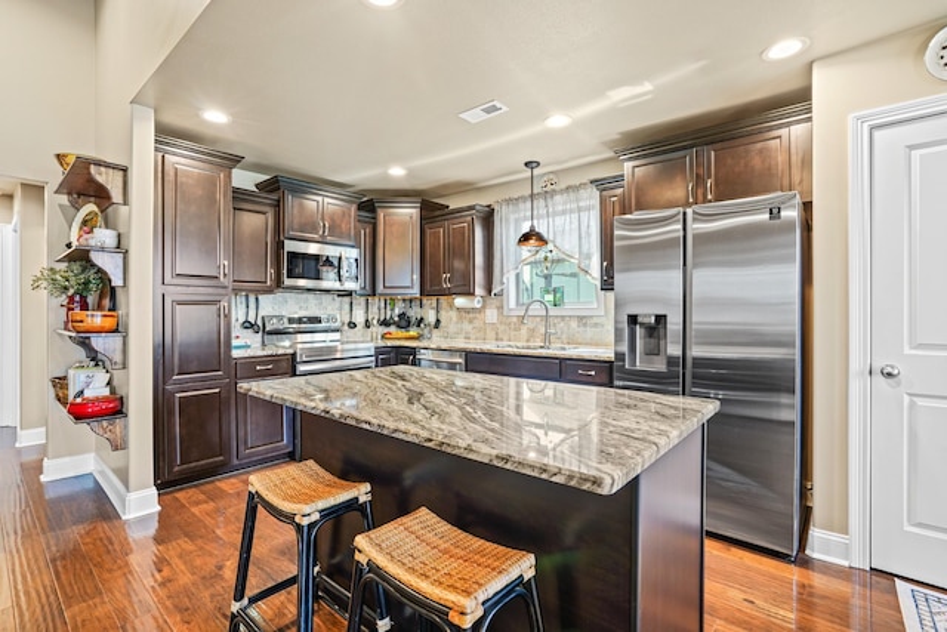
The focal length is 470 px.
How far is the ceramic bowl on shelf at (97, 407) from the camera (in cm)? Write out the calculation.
Edges: (66, 410), (122, 403)
Actual size ≈ 34.0 cm
Size in pixels = sqrt((122 - 66)^2 + (410 - 403)^2) = 56 px
Distance from the camera = focal length * actual size / size in pixels = 470 * 34.0 / 56 = 285.4 cm
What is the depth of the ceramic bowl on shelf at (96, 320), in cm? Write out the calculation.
Edges: (68, 321), (118, 322)
Actual size ≈ 30.0 cm
Size in pixels = sqrt((118 - 68)^2 + (322 - 321)^2) = 50 px
Distance from the camera = focal length * actual size / size in pixels = 470 * 30.0 / 50 = 282.0 cm
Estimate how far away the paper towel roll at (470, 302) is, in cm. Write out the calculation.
Edges: (453, 302), (483, 302)
Actual size ≈ 31.1 cm
Size in pixels = 483 - 453 = 30 px
Distance from the camera = focal length * actual size / size in pixels = 470 * 31.1 / 30 = 487.2 cm
